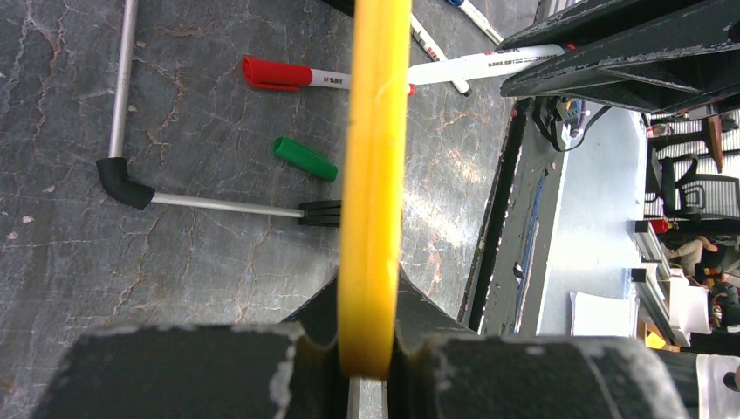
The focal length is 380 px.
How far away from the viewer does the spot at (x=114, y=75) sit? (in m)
0.167 m.
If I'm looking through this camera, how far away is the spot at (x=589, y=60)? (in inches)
5.8 in.
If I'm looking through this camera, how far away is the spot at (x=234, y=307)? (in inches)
7.8 in.
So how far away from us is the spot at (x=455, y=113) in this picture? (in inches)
14.0 in.
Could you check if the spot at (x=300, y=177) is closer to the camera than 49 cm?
Yep.
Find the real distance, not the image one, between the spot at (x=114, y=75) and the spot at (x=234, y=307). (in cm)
12.3 cm.
